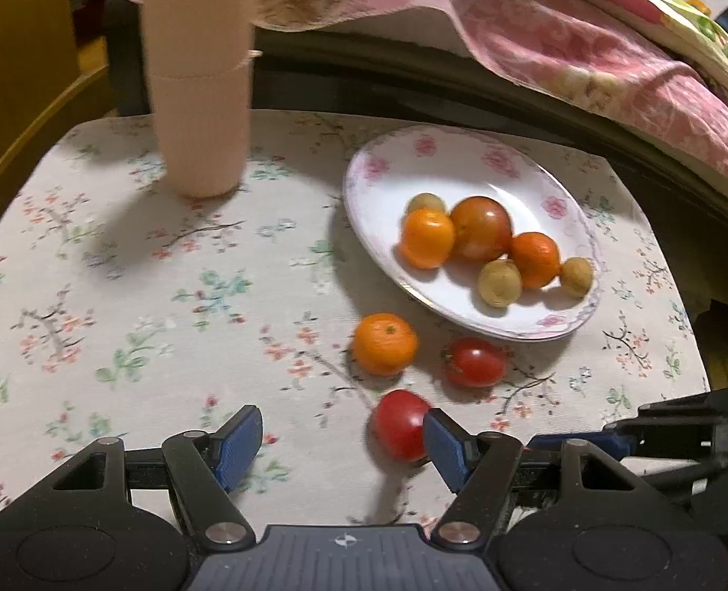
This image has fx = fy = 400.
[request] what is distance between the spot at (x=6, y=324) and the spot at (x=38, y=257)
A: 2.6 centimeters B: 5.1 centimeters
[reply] B
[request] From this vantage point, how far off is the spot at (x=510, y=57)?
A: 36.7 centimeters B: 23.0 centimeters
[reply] B
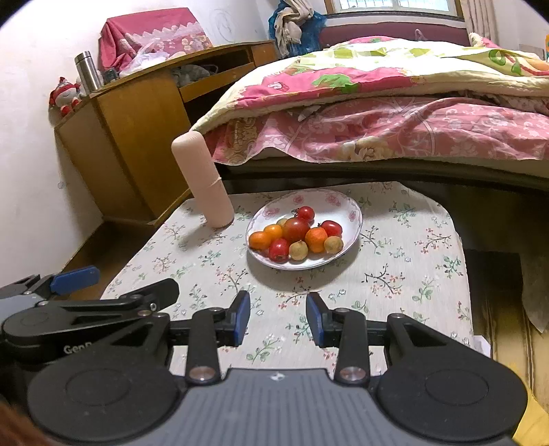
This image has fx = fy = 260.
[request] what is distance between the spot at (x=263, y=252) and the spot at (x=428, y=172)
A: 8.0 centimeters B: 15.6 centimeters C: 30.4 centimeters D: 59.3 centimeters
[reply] C
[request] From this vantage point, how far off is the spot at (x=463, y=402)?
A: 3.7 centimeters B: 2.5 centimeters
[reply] A
